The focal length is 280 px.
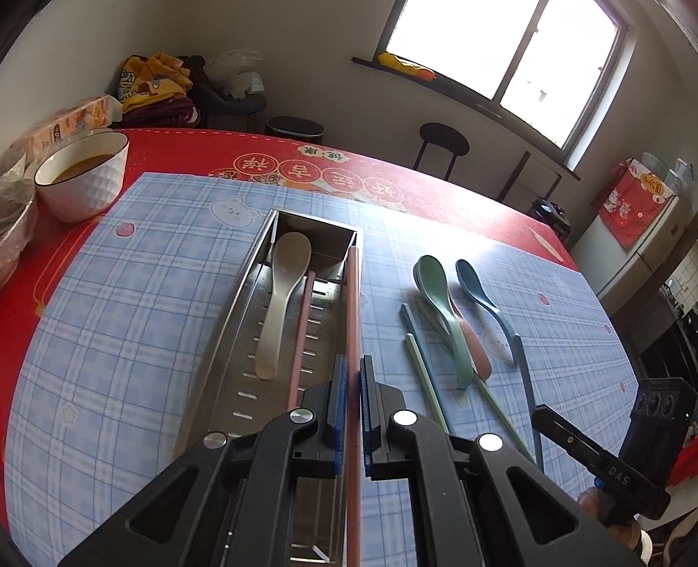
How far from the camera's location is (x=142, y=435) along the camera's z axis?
0.427 feet

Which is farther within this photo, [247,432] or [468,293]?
[468,293]

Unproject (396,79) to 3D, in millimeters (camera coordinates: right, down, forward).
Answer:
(200, -879, 963)

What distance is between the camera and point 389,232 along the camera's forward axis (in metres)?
0.371

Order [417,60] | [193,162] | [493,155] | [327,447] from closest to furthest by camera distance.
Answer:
[327,447]
[193,162]
[417,60]
[493,155]

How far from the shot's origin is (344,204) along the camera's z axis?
387 millimetres

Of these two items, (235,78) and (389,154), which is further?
(389,154)

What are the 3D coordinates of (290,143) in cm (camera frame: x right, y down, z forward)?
(-11.5, -27.8, 49.7)

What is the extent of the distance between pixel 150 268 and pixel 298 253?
5.90 inches

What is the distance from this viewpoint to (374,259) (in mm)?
323

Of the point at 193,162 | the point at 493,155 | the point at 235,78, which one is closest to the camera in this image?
the point at 193,162

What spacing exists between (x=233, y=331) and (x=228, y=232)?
0.437 feet

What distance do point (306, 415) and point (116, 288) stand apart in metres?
0.234

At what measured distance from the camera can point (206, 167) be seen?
0.363m

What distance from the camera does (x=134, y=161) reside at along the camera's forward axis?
12.94 inches

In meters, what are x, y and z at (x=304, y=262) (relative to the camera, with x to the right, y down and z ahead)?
(-0.042, -0.020, 0.263)

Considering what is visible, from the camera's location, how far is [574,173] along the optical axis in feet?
4.146

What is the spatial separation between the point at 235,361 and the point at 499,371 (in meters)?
0.260

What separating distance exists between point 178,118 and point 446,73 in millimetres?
1203

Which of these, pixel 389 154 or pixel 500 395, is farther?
pixel 389 154

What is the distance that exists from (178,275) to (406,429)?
23.8cm

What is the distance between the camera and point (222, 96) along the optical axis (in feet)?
2.391

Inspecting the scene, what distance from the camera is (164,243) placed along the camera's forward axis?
0.245 metres
